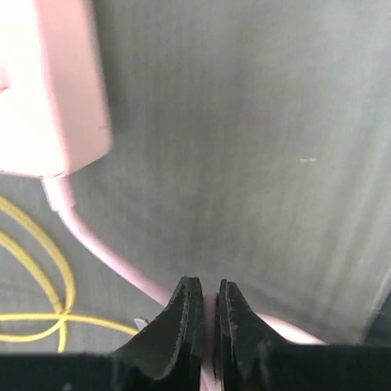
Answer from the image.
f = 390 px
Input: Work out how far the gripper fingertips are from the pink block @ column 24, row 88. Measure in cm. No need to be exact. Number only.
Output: 10
